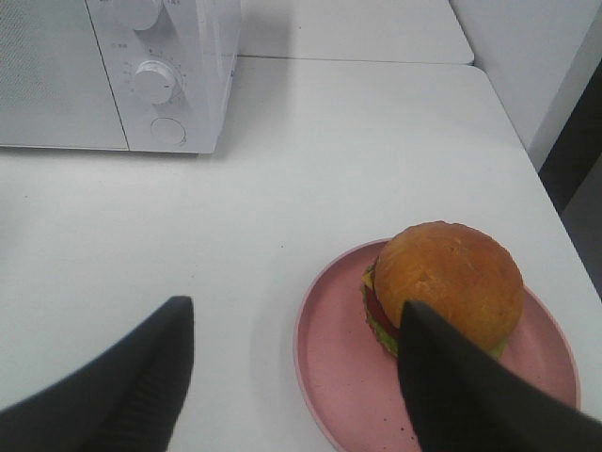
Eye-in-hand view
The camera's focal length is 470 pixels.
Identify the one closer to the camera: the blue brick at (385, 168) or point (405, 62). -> Not in view.
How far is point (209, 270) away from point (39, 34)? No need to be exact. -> 25 cm.
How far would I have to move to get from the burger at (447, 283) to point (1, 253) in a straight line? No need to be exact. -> 39 cm.
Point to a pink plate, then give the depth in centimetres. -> (334, 368), 34 cm
